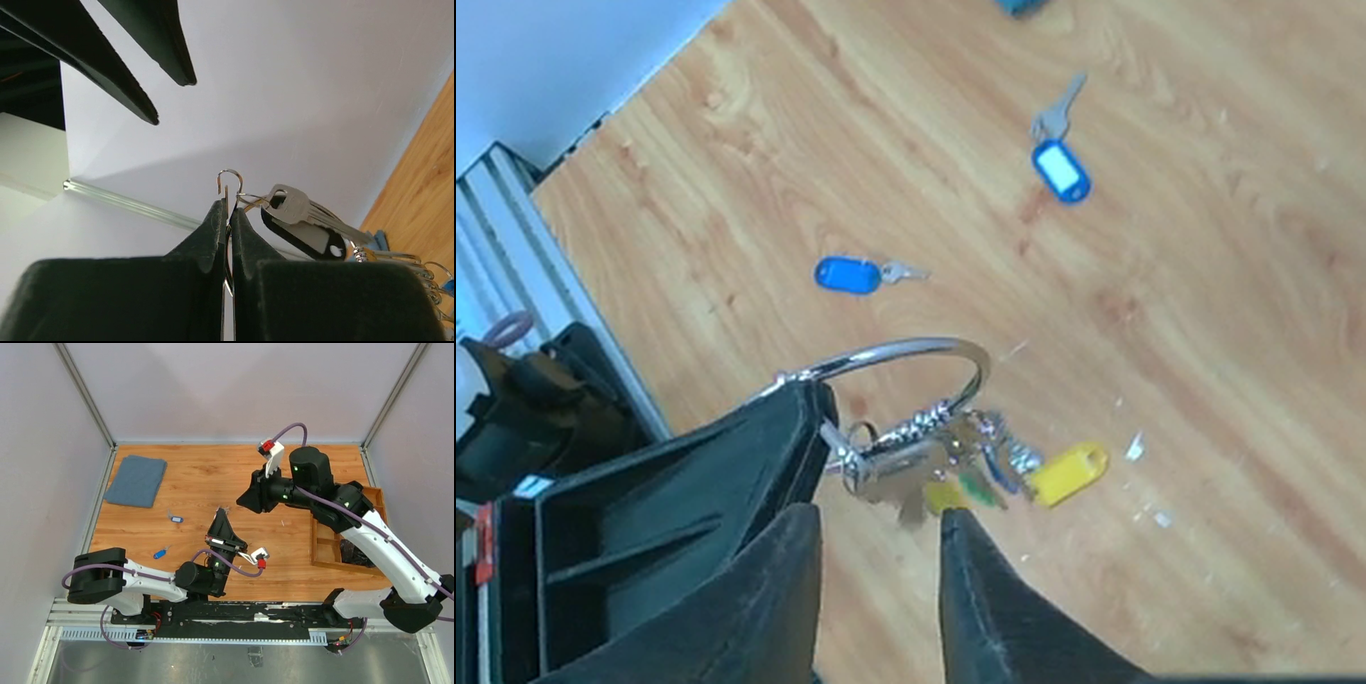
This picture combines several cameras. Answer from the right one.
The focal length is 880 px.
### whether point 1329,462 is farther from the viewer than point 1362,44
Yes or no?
no

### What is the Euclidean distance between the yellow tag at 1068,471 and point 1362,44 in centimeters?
approx 29.9 cm

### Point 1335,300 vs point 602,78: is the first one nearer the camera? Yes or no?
yes

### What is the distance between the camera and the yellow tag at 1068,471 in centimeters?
I'd estimate 49.2 cm.

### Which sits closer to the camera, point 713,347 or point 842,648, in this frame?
Point 842,648, by the look of it.

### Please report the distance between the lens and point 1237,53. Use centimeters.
The camera is 54.2 cm from point 1237,53.

